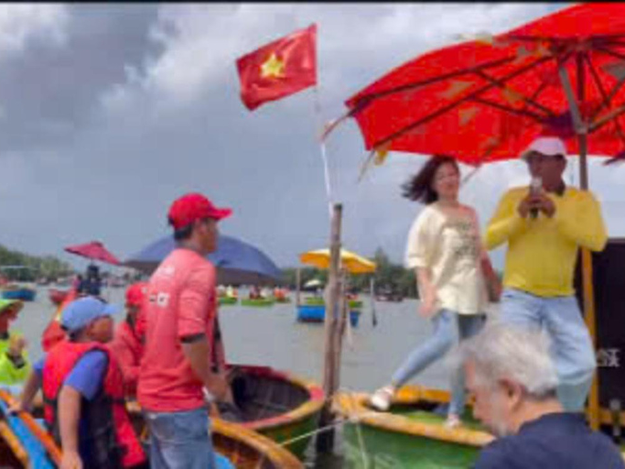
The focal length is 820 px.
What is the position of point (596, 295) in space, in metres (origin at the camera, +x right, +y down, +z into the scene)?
(1.84, 0.40, 5.32)

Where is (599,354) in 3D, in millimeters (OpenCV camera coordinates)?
(1864, 781, 5313)

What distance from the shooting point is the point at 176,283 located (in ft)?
11.6

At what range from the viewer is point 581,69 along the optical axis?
5363mm

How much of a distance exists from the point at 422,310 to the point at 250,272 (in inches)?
269

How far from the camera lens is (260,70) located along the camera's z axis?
8.33m

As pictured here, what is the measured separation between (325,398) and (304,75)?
11.0 feet

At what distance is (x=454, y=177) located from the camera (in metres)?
5.12

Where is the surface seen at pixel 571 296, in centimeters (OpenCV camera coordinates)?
(145, 35, 459)

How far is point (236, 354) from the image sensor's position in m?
30.2

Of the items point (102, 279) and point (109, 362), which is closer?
point (109, 362)

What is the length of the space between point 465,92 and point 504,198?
4.25 feet

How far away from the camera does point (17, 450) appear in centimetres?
458

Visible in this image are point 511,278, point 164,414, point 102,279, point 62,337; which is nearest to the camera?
point 164,414

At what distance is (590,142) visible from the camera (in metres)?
6.56

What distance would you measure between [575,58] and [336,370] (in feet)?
15.8

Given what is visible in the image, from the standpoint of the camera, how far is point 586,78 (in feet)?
19.6

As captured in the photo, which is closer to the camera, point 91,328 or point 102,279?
point 91,328

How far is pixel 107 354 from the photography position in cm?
396

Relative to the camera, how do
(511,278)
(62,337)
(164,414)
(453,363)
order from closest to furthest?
(453,363) → (164,414) → (511,278) → (62,337)

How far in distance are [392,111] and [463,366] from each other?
3693 millimetres

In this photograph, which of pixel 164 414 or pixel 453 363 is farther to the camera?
pixel 164 414

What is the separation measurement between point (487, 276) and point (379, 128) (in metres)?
1.39
